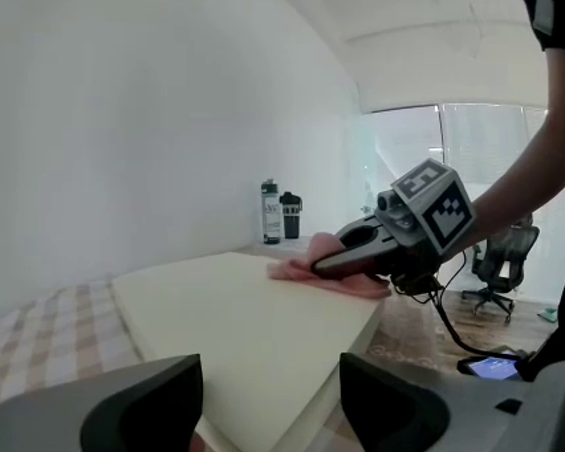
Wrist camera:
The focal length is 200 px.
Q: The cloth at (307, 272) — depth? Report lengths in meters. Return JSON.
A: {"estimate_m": 0.250}
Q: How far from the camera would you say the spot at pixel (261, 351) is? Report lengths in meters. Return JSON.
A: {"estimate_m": 0.101}
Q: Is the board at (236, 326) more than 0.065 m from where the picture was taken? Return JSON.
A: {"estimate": true}
